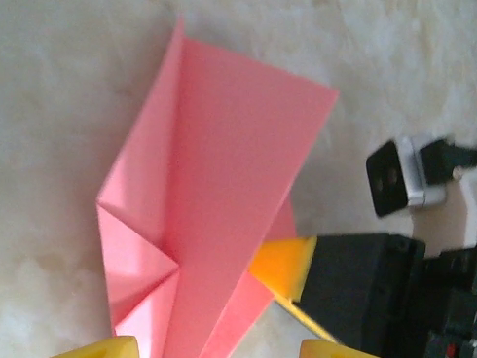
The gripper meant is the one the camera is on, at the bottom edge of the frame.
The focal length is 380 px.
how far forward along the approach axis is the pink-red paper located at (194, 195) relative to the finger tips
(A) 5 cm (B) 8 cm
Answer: B
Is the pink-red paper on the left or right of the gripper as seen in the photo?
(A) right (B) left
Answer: B
